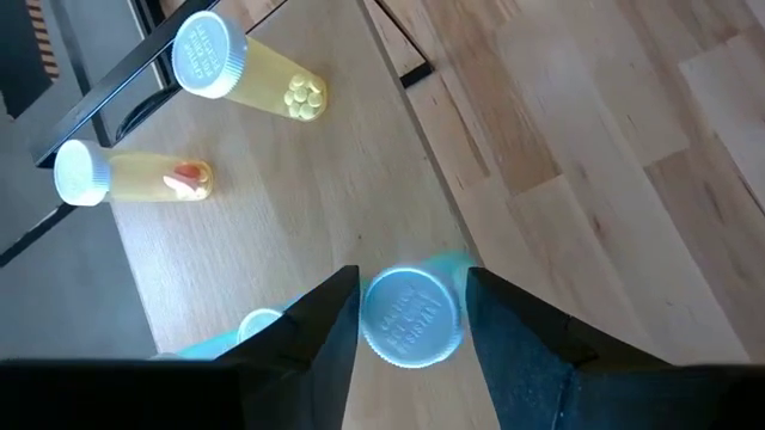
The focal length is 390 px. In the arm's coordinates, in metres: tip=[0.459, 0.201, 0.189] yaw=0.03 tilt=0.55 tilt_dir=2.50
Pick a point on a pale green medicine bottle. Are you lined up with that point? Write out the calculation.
Pale green medicine bottle: pixel (411, 317)
Where the gripper would land: (420, 285)
Gap right in the image ≈ 0.000 m
Gap up in the image ≈ -0.007 m
Image right, in the arm's axes = (cos(yaw), sin(yaw)) = (cos(0.03), sin(0.03)) = (1.000, 0.030)
Image up, in the arm's axes = (-sin(yaw), cos(yaw)) = (-0.030, 1.000)
Move = gap right × image right + gap up × image up = 0.000 × (1.000, 0.030) + (-0.007) × (-0.030, 1.000) = (0.000, -0.007) m
Goal = tip + move = (0.459, 0.201) + (0.000, -0.007) = (0.459, 0.194) m
Distance to move = √(0.000² + (-0.007)²) = 0.007 m
Lined up (within 0.02 m)? 0.007 < 0.02, so yes
